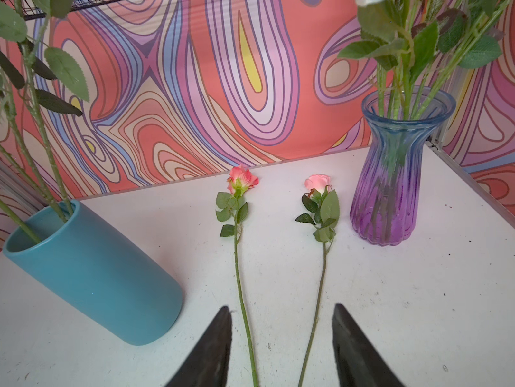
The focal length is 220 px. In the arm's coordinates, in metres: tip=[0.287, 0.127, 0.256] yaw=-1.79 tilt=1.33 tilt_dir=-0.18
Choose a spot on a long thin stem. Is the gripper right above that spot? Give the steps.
Long thin stem: pixel (33, 235)
Going straight down, the gripper lands: below the image
Error right in the image ≈ -0.272 m
Error up in the image ≈ 0.114 m
Image right, in the arm's axes = (cos(yaw), sin(yaw)) = (cos(-1.79), sin(-1.79)) = (-0.217, -0.976)
Image up, in the arm's axes = (-sin(yaw), cos(yaw)) = (0.976, -0.217)
Move = error right × image right + error up × image up = -0.272 × (-0.217, -0.976) + 0.114 × (0.976, -0.217) = (0.170, 0.241) m
New position = tip + move = (0.287, 0.127) + (0.170, 0.241) = (0.457, 0.368) m
Length of the move = √(0.170² + 0.241²) = 0.295 m
Lined up (within 0.02 m)? 0.295 ≥ 0.02, so no
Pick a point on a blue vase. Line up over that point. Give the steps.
Blue vase: pixel (85, 261)
Going straight down, the gripper lands: below the image
Error right in the image ≈ -0.216 m
Error up in the image ≈ 0.093 m
Image right, in the arm's axes = (cos(yaw), sin(yaw)) = (cos(-1.79), sin(-1.79)) = (-0.217, -0.976)
Image up, in the arm's axes = (-sin(yaw), cos(yaw)) = (0.976, -0.217)
Move = error right × image right + error up × image up = -0.216 × (-0.217, -0.976) + 0.093 × (0.976, -0.217) = (0.138, 0.191) m
New position = tip + move = (0.287, 0.127) + (0.138, 0.191) = (0.425, 0.318) m
Length of the move = √(0.138² + 0.191²) = 0.236 m
Lined up to begin with (within 0.02 m)? 0.236 ≥ 0.02, so no
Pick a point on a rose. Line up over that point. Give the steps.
Rose: pixel (242, 180)
Going straight down, the gripper lands: below the image
Error right in the image ≈ -0.118 m
Error up in the image ≈ 0.371 m
Image right, in the arm's axes = (cos(yaw), sin(yaw)) = (cos(-1.79), sin(-1.79)) = (-0.217, -0.976)
Image up, in the arm's axes = (-sin(yaw), cos(yaw)) = (0.976, -0.217)
Move = error right × image right + error up × image up = -0.118 × (-0.217, -0.976) + 0.371 × (0.976, -0.217) = (0.388, 0.035) m
New position = tip + move = (0.287, 0.127) + (0.388, 0.035) = (0.675, 0.162) m
Length of the move = √(0.388² + 0.035²) = 0.390 m
Lined up to begin with (within 0.02 m)? 0.390 ≥ 0.02, so no
